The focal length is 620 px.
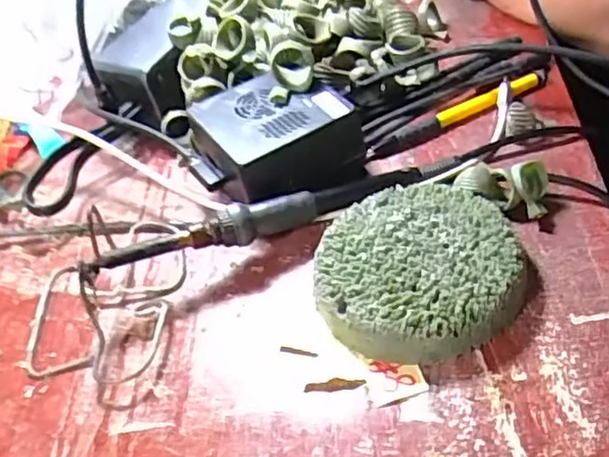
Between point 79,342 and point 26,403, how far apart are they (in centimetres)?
3.8

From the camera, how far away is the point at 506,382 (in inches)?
10.30

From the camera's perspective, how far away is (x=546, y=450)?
0.771 ft

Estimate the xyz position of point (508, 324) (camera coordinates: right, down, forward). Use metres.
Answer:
(0.098, 0.045, 0.281)

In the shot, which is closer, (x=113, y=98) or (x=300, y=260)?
(x=300, y=260)

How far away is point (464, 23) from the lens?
1.637 feet

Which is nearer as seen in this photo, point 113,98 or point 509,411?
point 509,411

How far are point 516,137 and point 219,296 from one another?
203 mm

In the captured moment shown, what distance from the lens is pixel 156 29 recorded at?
1.625 ft

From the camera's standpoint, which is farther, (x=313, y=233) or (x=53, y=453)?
(x=313, y=233)

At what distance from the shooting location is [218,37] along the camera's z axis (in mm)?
411

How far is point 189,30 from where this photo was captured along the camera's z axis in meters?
0.428

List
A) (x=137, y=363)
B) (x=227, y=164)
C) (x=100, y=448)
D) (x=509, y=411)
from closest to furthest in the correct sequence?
(x=509, y=411) < (x=100, y=448) < (x=137, y=363) < (x=227, y=164)

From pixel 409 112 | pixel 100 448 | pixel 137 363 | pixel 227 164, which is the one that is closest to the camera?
pixel 100 448

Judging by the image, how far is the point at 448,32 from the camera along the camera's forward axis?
491 mm

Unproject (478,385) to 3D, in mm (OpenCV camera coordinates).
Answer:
(79, 70, 264)

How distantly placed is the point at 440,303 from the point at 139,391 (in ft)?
0.489

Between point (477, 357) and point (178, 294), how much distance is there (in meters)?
0.166

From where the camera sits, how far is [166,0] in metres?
0.506

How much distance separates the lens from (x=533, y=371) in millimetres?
263

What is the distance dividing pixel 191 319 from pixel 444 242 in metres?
0.138

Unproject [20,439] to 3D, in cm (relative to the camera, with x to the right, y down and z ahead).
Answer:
(-12.6, 9.7, 30.0)

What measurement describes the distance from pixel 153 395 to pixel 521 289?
0.182 meters
